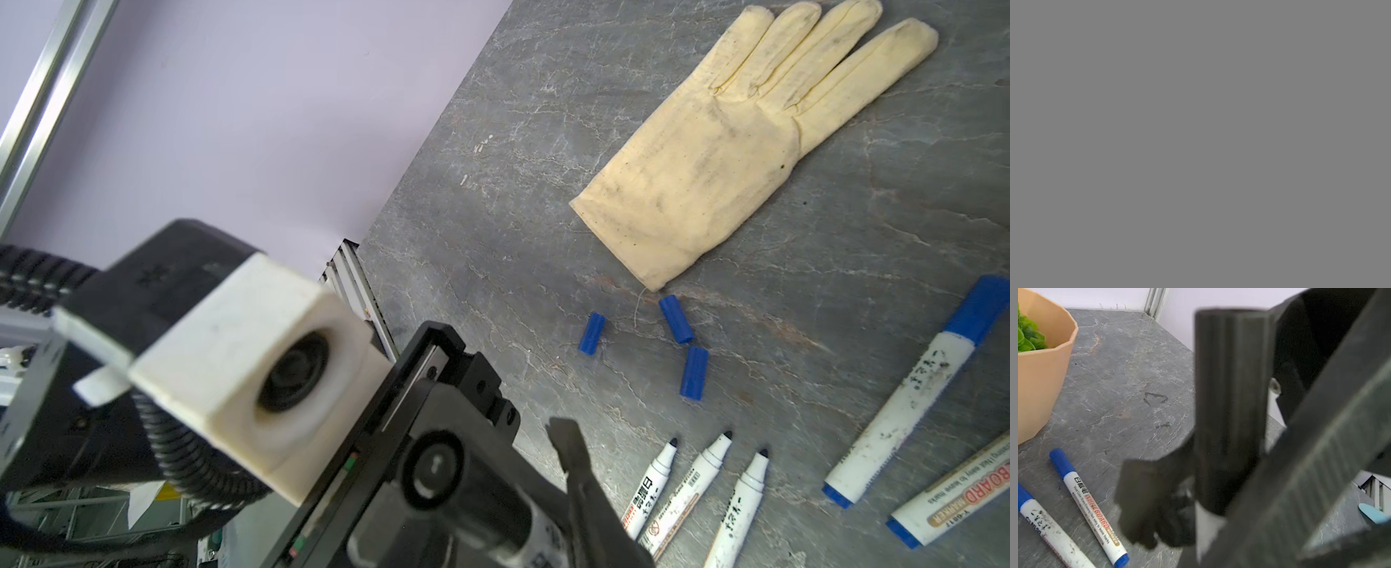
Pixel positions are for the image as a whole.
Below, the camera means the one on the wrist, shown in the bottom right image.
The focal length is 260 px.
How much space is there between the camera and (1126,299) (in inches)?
26.88

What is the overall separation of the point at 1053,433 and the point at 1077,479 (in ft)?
0.25

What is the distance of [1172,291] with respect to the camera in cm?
72.8

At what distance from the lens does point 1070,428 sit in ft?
1.11

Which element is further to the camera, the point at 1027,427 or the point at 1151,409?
the point at 1151,409

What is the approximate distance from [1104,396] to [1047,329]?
12.9cm

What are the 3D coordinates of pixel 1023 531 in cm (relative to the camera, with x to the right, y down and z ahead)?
(-15.5, 8.2, 24.4)

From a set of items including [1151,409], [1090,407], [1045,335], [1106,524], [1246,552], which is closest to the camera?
[1246,552]

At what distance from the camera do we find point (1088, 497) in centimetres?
27.3

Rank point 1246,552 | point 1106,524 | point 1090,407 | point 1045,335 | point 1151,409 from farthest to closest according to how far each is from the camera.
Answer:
1. point 1151,409
2. point 1090,407
3. point 1045,335
4. point 1106,524
5. point 1246,552

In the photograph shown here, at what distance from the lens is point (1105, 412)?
38.3 centimetres

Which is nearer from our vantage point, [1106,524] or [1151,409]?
[1106,524]

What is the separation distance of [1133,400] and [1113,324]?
0.816ft

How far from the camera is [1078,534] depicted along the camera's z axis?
0.26 m

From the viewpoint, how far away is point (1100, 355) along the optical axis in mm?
478

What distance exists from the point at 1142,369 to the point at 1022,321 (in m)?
0.25

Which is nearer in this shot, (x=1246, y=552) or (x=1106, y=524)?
(x=1246, y=552)

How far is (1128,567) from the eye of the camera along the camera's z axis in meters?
0.26

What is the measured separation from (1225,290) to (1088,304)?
0.34 metres

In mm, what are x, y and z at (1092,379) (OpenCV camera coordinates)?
(-175, -74, 420)

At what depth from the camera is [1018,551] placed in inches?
9.19

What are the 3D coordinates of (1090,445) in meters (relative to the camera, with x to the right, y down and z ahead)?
(-0.139, 0.018, 0.333)
